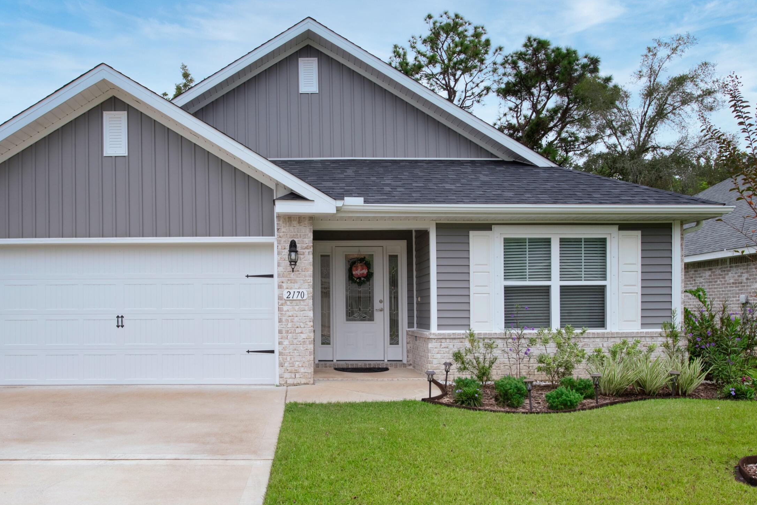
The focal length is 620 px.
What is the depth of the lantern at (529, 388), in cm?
702.0
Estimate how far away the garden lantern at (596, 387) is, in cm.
775.0
